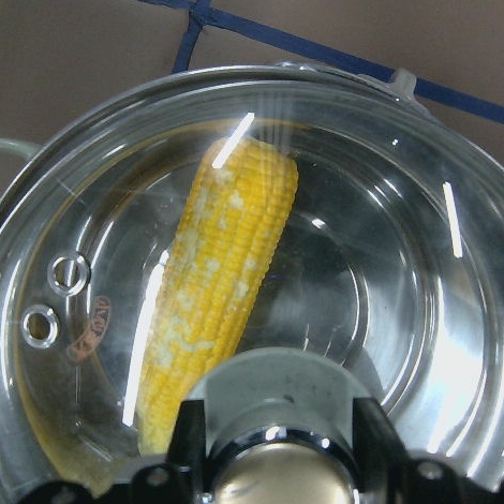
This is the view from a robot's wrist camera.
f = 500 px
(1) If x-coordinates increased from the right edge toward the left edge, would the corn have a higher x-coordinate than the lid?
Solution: yes
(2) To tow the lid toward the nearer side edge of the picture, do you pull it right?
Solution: yes
